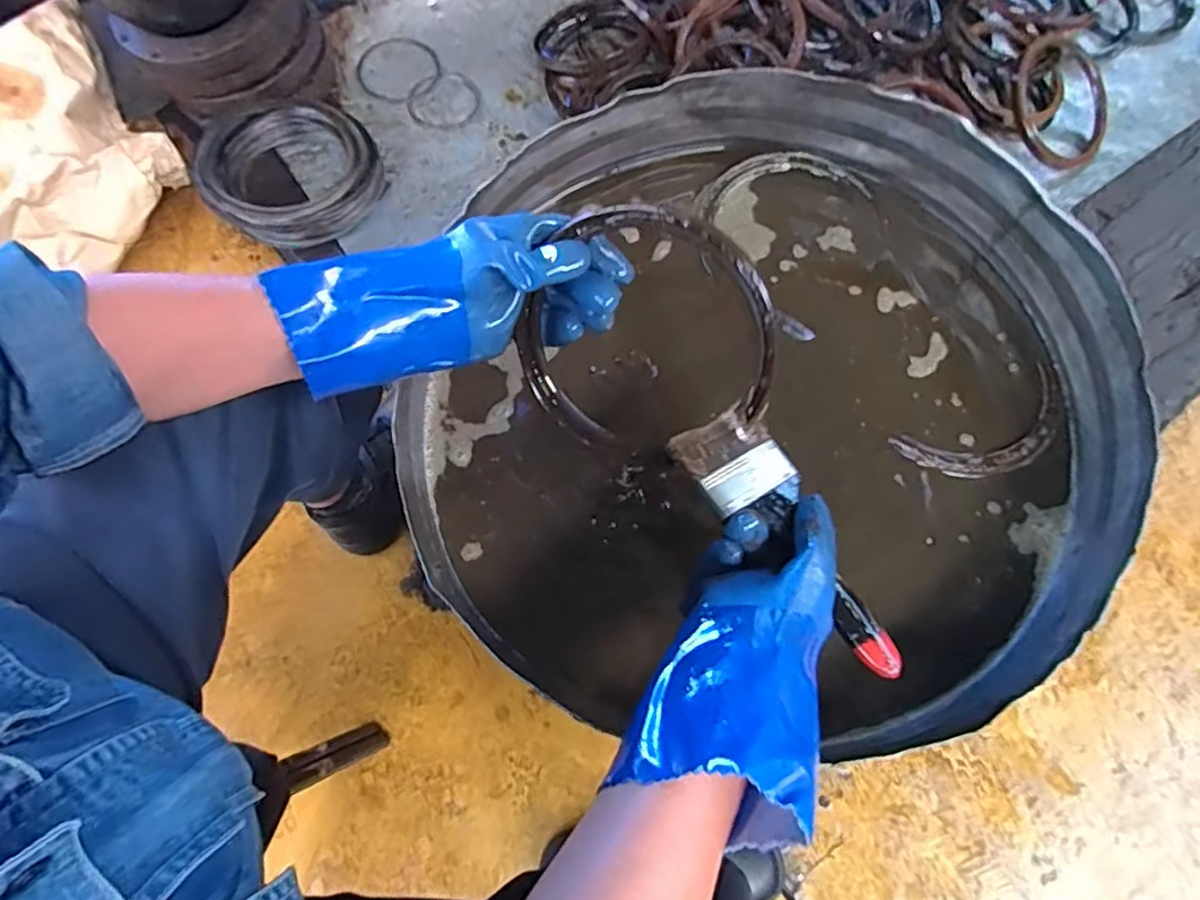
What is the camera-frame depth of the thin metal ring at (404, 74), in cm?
98.9
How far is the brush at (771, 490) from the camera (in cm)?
42.2
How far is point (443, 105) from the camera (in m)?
0.969
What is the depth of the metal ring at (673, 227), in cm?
44.2
